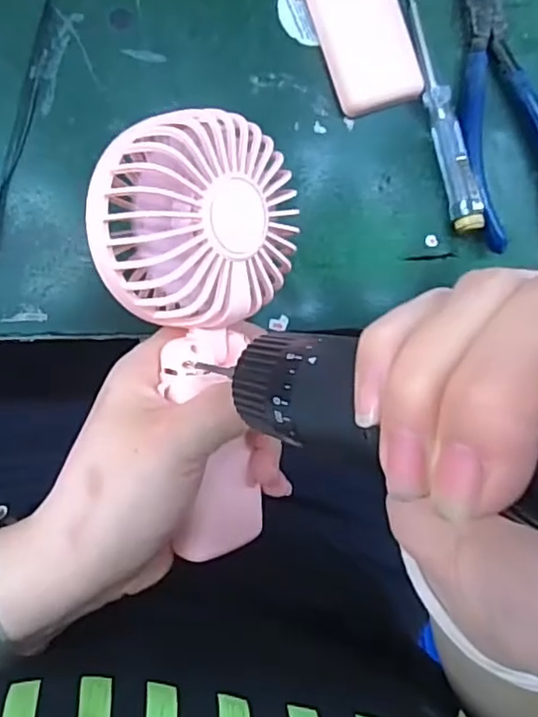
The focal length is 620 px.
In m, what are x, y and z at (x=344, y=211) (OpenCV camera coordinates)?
(0.037, -0.076, 0.325)

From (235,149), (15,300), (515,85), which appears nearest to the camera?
(235,149)

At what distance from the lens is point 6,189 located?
28.2 cm

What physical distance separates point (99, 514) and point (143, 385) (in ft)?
0.175

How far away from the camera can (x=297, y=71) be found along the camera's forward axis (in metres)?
0.315

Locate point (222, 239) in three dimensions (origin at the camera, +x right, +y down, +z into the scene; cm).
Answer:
(-1.9, -4.6, 23.7)

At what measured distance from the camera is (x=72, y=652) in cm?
24.0

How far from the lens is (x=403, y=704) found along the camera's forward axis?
0.843 feet

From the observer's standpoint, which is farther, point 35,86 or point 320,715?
point 35,86

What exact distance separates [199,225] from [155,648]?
0.167 meters

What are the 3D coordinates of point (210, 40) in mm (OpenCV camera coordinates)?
(-30, -159, 302)

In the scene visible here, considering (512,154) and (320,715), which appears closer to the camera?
(320,715)

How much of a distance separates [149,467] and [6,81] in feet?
0.653

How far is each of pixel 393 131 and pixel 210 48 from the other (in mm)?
104

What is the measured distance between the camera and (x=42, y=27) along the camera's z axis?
0.941 feet

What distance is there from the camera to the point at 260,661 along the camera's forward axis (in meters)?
0.256

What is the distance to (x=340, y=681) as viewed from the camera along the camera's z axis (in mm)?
257

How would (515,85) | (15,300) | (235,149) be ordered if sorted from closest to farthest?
(235,149), (15,300), (515,85)

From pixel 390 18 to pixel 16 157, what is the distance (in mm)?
201

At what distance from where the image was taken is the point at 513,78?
336 millimetres

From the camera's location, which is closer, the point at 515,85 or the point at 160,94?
the point at 160,94

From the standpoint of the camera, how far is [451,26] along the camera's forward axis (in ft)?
1.100
